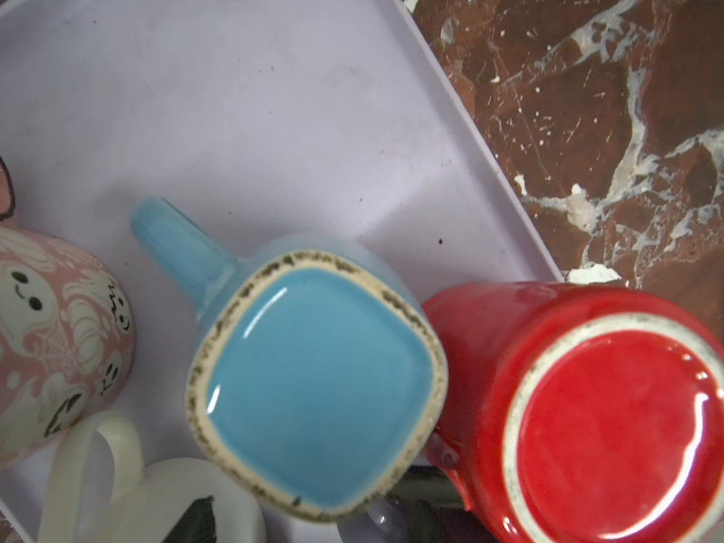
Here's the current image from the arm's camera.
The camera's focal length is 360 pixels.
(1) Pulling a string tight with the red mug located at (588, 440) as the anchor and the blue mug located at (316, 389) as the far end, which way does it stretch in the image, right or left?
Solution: left
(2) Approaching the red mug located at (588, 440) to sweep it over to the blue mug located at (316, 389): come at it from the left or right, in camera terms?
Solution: right
